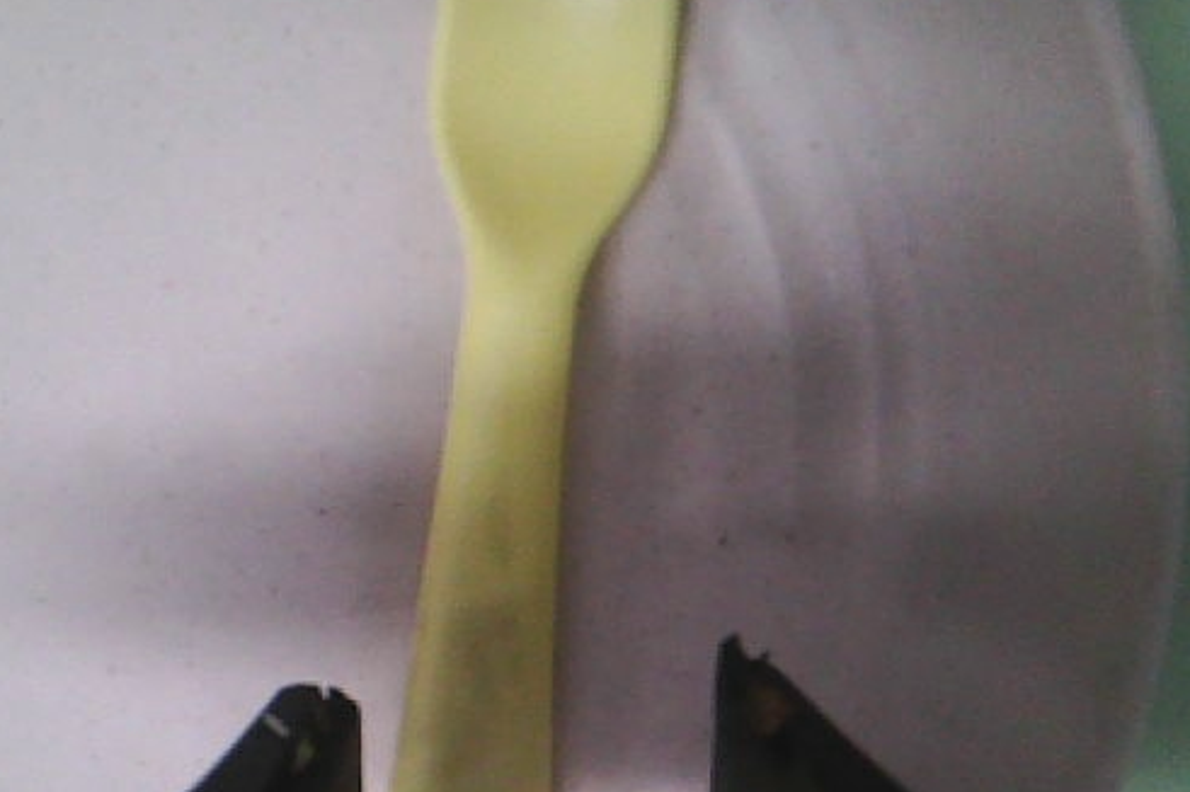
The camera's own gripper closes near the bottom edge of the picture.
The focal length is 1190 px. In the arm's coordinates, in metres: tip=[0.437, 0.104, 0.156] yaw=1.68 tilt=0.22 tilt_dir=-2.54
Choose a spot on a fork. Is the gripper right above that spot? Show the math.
Fork: pixel (558, 8)
Spot straight below the gripper: (557, 671)
Gap right in the image ≈ 0.001 m
Gap up in the image ≈ 0.075 m
Image right, in the arm's axes = (cos(yaw), sin(yaw)) = (cos(1.68), sin(1.68)) = (-0.109, 0.994)
Image up, in the arm's axes = (-sin(yaw), cos(yaw)) = (-0.994, -0.109)
Move = gap right × image right + gap up × image up = 0.001 × (-0.109, 0.994) + 0.075 × (-0.994, -0.109) = (-0.075, -0.007) m
Goal = tip + move = (0.437, 0.104) + (-0.075, -0.007) = (0.362, 0.097) m
Length of the move = √((-0.075)² + (-0.007)²) = 0.075 m
Lined up (within 0.02 m)? 0.075 ≥ 0.02, so no
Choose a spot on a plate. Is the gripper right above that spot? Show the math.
Plate: pixel (103, 250)
Spot straight below the gripper: (557, 671)
Gap right in the image ≈ -0.054 m
Gap up in the image ≈ 0.051 m
Image right, in the arm's axes = (cos(yaw), sin(yaw)) = (cos(1.68), sin(1.68)) = (-0.109, 0.994)
Image up, in the arm's axes = (-sin(yaw), cos(yaw)) = (-0.994, -0.109)
Move = gap right × image right + gap up × image up = -0.054 × (-0.109, 0.994) + 0.051 × (-0.994, -0.109) = (-0.045, -0.059) m
Goal = tip + move = (0.437, 0.104) + (-0.045, -0.059) = (0.392, 0.045) m
Length of the move = √((-0.045)² + (-0.059)²) = 0.074 m
Lined up (within 0.02 m)? 0.074 ≥ 0.02, so no
